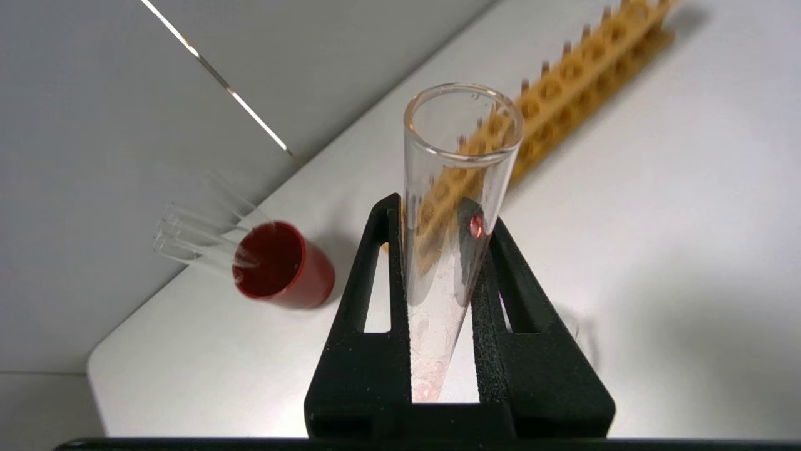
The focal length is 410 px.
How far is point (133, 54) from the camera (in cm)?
34.0
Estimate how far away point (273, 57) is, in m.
0.420
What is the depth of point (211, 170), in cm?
46.8
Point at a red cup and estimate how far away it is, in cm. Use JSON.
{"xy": [288, 289], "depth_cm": 38.3}
